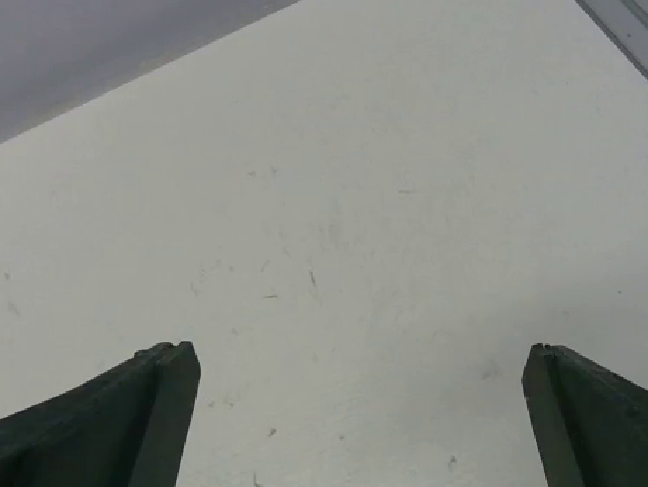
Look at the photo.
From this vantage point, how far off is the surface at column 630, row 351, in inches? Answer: Looks like 12.3 inches.
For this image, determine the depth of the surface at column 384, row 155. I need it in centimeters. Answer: Around 43.8 centimeters.
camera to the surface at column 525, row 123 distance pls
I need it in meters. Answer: It's roughly 0.414 meters from the lens.
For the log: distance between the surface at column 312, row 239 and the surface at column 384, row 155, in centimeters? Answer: Around 8.1 centimeters.
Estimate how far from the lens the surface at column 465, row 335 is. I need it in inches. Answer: Around 13.7 inches.
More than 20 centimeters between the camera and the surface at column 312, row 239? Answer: yes
